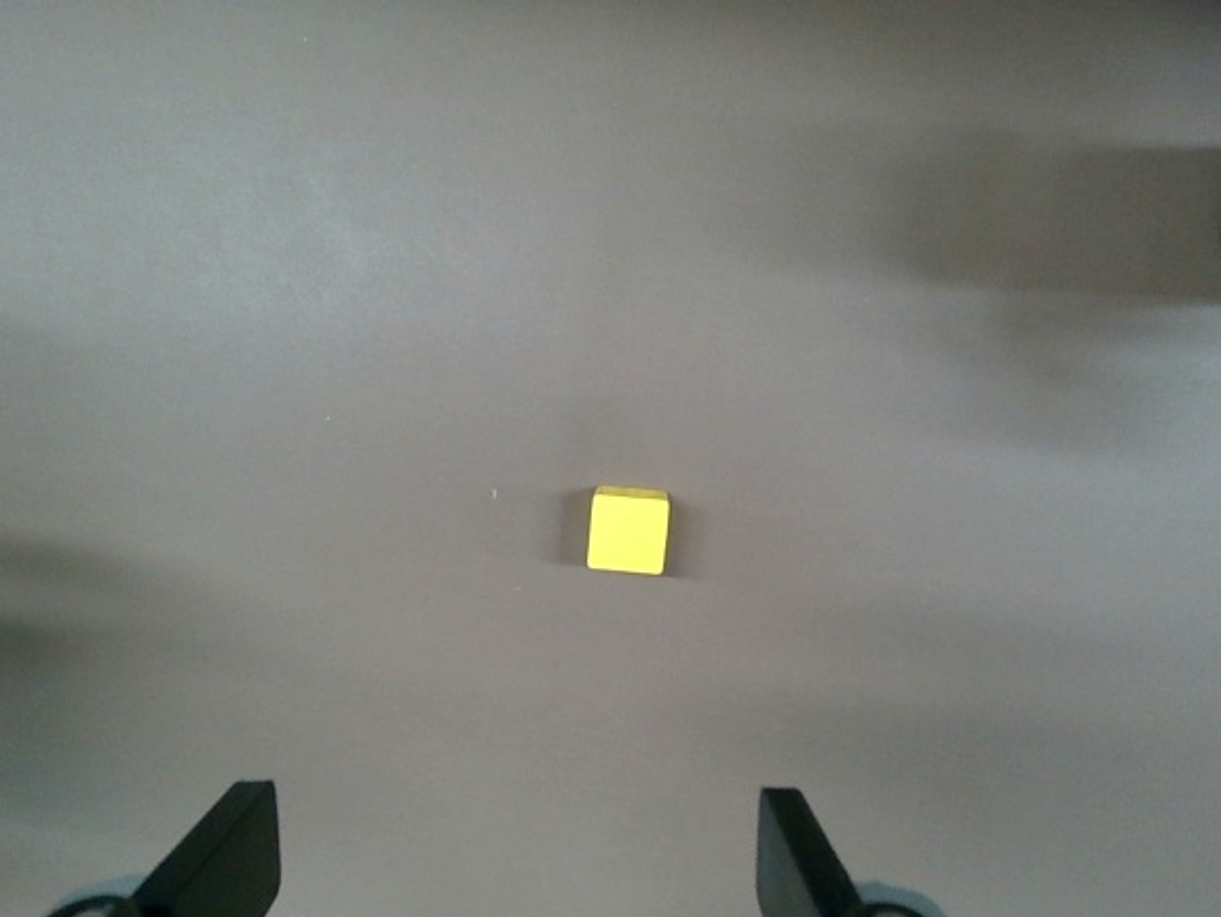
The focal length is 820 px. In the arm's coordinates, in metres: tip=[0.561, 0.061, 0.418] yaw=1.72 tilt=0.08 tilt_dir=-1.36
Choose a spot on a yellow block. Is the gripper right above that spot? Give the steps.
Yellow block: at (628, 518)
Where the gripper would land: (605, 532)
Gap right in the image ≈ 0.015 m
Gap up in the image ≈ 0.009 m
Image right, in the arm's axes = (cos(yaw), sin(yaw)) = (cos(1.72), sin(1.72)) = (-0.149, 0.989)
Image up, in the arm's axes = (-sin(yaw), cos(yaw)) = (-0.989, -0.149)
Move = gap right × image right + gap up × image up = 0.015 × (-0.149, 0.989) + 0.009 × (-0.989, -0.149) = (-0.011, 0.013) m
New position = tip + move = (0.561, 0.061) + (-0.011, 0.013) = (0.550, 0.074) m
Distance to move = √((-0.011)² + 0.013²) = 0.017 m
Lined up (within 0.02 m)? 0.017 < 0.02, so yes
